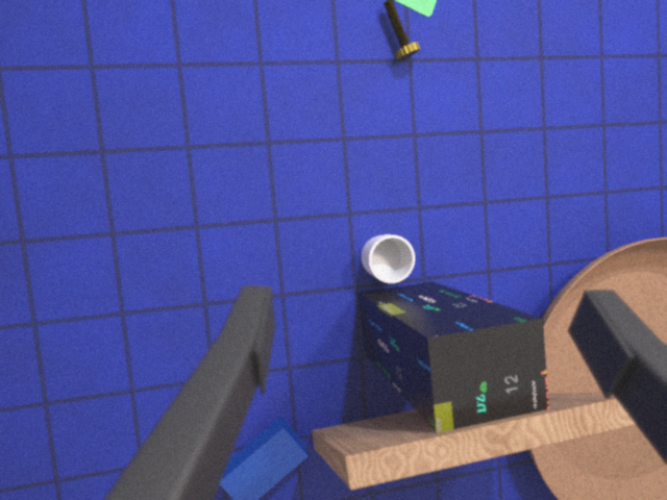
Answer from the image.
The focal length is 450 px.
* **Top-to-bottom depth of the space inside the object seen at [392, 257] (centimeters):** 2.4
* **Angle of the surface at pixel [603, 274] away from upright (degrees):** 67
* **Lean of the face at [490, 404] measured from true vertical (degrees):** 90
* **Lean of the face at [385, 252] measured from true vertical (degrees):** 90
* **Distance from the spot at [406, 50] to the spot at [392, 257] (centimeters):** 15.9
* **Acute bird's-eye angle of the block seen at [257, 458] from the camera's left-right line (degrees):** 38
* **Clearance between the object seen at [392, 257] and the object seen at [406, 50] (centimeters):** 13.6
